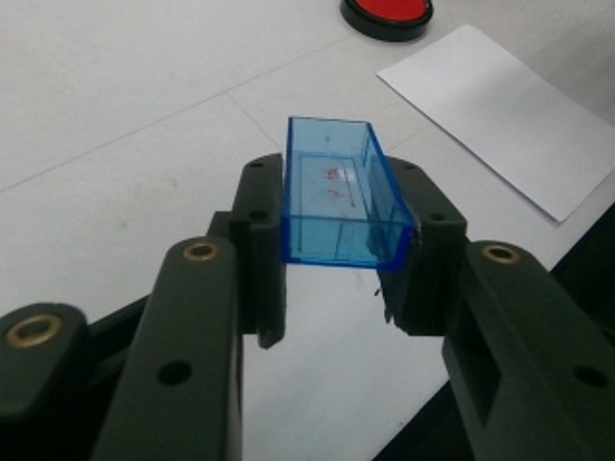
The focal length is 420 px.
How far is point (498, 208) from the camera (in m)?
0.237
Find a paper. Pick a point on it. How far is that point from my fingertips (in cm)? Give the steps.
Where the fingertips would meet: at (318, 212), depth ≈ 10.8 cm
Paper: at (552, 148), depth ≈ 26.5 cm
Forward = object depth − fingertip depth = 26.5 − 10.8 = 15.7 cm
Right of the fingertips ≈ 15.7 cm
Down from the fingertips ≈ -4.8 cm
Distance = √(forward² + right² + down²) = √(15.7² + 15.7² + (-4.8)²) = 22.7 cm
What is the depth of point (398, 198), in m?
0.095
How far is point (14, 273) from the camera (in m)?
0.182
